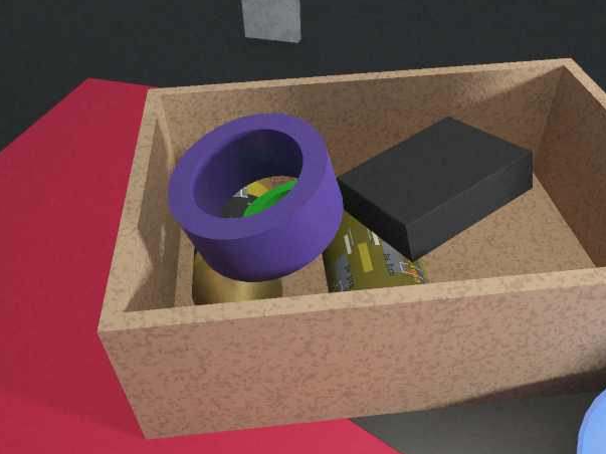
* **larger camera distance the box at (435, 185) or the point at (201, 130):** The point at (201, 130)
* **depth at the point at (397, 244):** 14.9 in
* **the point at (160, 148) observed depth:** 18.0 in
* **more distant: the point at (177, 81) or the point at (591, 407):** The point at (177, 81)
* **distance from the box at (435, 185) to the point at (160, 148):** 8.8 in
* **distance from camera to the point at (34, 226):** 21.3 in
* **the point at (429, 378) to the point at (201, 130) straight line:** 11.5 in
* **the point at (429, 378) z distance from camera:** 14.3 in
